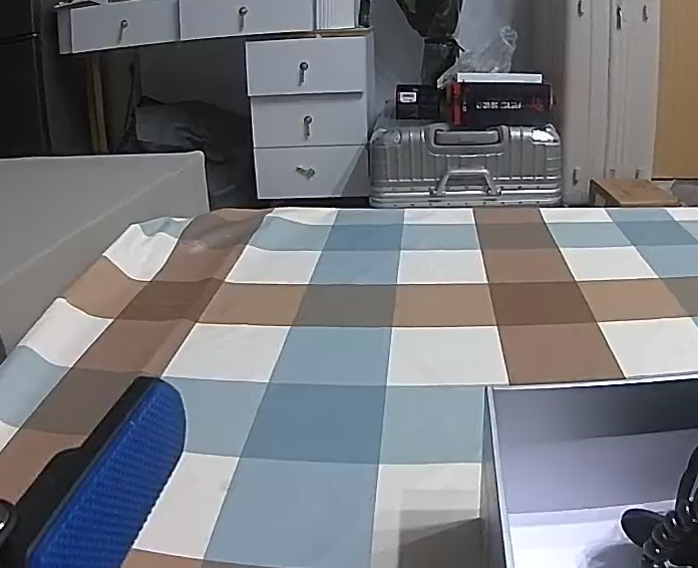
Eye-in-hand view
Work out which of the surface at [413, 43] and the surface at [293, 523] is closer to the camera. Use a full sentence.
Of the surface at [413, 43] and the surface at [293, 523], the lower depth value goes to the surface at [293, 523].
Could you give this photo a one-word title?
Bedroom
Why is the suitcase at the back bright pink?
It's silver, not pink.
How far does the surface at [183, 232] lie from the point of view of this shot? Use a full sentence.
Looking through the camera, the surface at [183, 232] is about 51.7 centimeters away.
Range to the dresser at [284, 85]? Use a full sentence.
The estimated depth of the dresser at [284, 85] from the camera is 164.4 centimeters.
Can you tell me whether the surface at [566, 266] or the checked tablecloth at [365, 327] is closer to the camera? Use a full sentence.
Comparing how far the surface at [566, 266] and the checked tablecloth at [365, 327] are from the camera, the nearer is the checked tablecloth at [365, 327].
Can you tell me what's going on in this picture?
A large surface covered in checked fabric fills the foreground, with a blue and black object and an open box on it, while drawers, a hard-shell case and tall cupboard doors stand behind.
